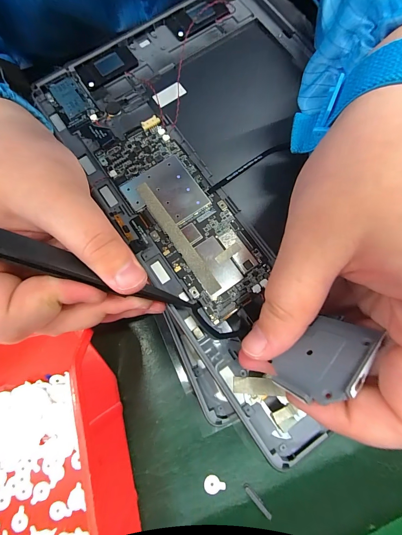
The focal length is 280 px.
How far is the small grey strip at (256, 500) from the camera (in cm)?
15.7
